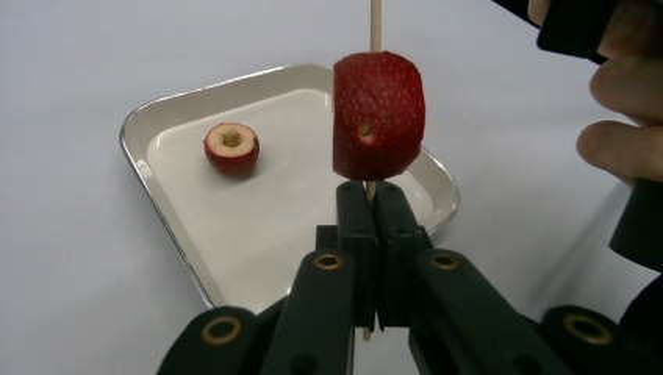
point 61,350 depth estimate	13.0 centimeters
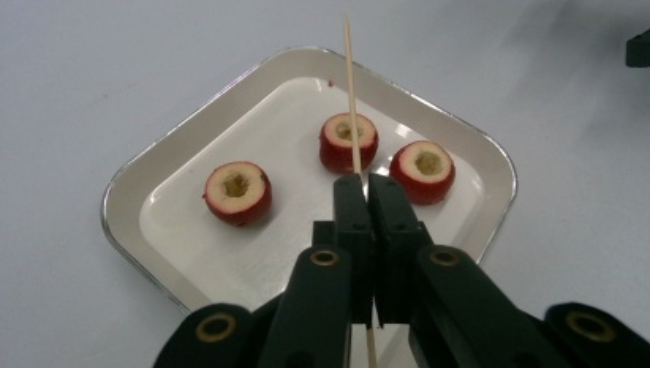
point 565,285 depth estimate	15.4 centimeters
